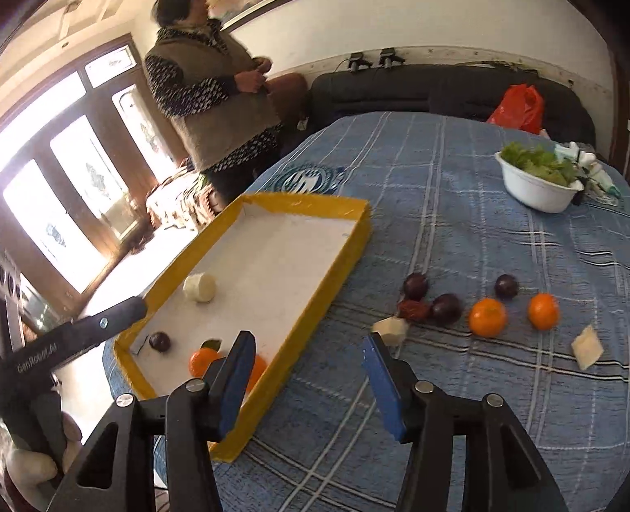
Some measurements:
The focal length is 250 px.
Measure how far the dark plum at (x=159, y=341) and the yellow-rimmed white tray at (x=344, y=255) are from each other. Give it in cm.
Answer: 24
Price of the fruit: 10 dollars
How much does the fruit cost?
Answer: 10 dollars
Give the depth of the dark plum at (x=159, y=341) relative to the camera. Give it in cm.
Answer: 25
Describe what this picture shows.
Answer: A robot gripper reaches over a table with a blue cloth, where small fruits and pale chunks lie in and around a yellow-rimmed tray, while a person stands in the background.
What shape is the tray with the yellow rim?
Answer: Rectangular
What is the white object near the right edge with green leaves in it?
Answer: A white bowl
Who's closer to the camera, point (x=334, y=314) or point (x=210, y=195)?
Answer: point (x=334, y=314)
